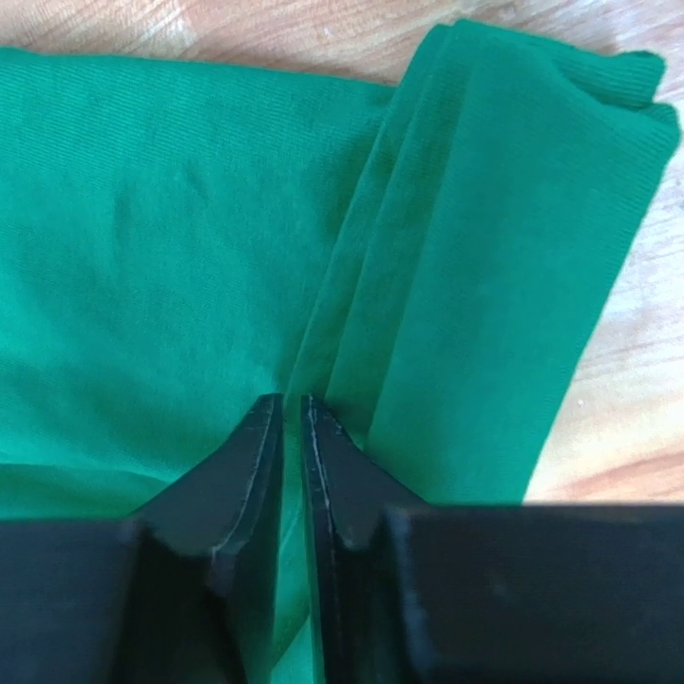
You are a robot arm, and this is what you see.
**Does the direction the gripper faces take it within 3 cm of the green fabric at (42, 250)? Answer in JSON.**
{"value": false}

**Advance the TCP 7 cm along its approach direction: would it remain short of the green fabric at (42, 250)? Answer in JSON.**
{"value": false}

